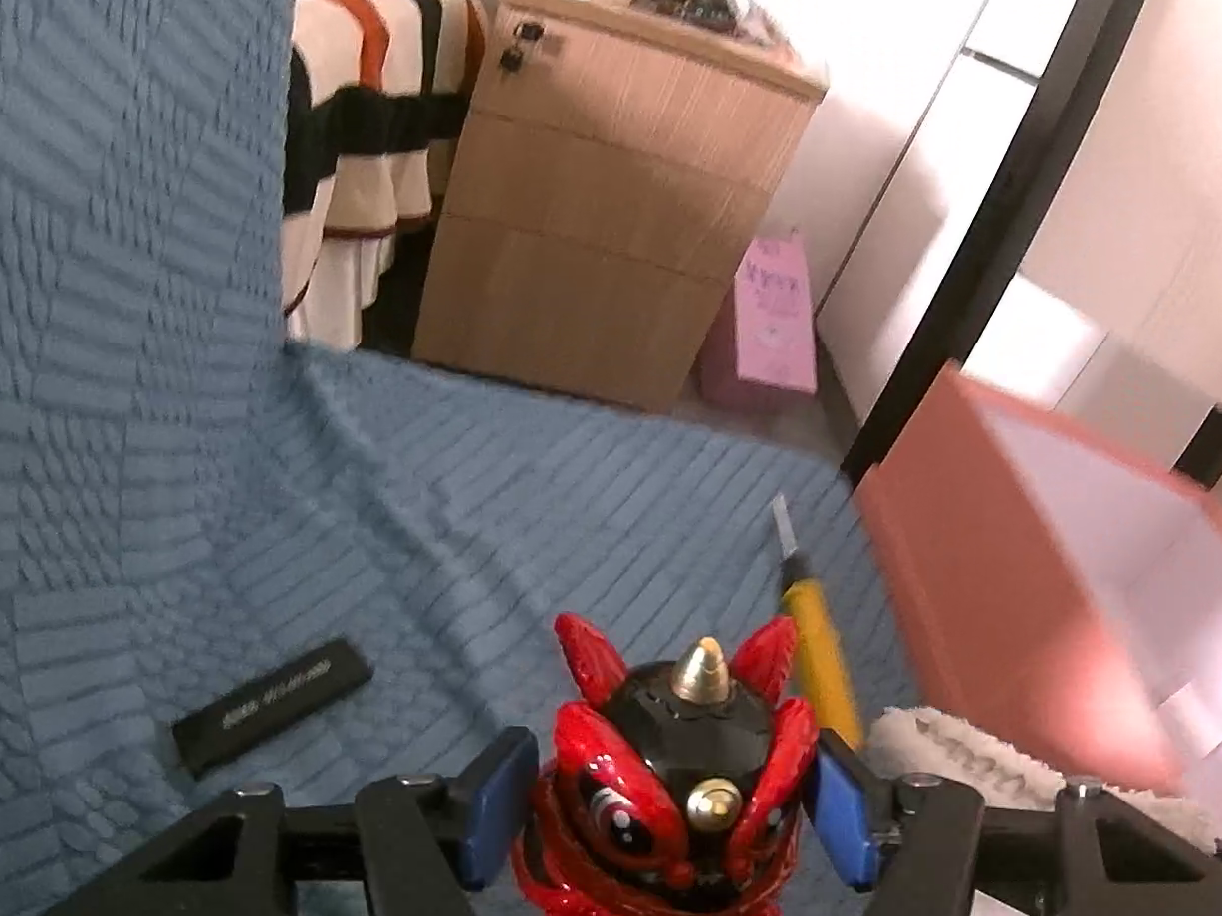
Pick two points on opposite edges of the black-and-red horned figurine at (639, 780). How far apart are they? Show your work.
True size ≈ 4.9 cm
Endpoints: (539, 779), (801, 784)
Size in the image = √((801 − 539)² + (784 − 779)²) = 262 px
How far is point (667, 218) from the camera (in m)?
0.893
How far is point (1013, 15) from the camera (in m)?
0.909
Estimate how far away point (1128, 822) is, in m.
0.081
